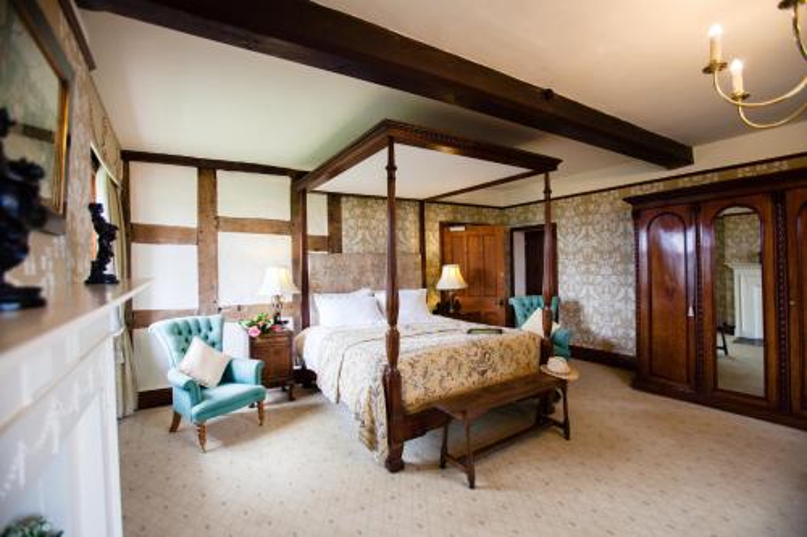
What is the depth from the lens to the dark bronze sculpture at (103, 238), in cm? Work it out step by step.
Opposite edges: (101, 203), (101, 284)
Actual size across the view ≈ 38.5 cm
Apparent size = 284 - 203 = 81 px
Focal length ≈ 370 px
Depth = focal length * actual size / apparent size = 370 * 38.5 / 81 = 175.9 cm
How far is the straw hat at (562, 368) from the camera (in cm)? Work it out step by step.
Opposite edges: (541, 365), (578, 377)
Actual size across the view ≈ 34.1 cm
Apparent size = sqrt((578 - 541)^2 + (377 - 365)^2) = 39 px
Depth = focal length * actual size / apparent size = 370 * 34.1 / 39 = 323.5 cm
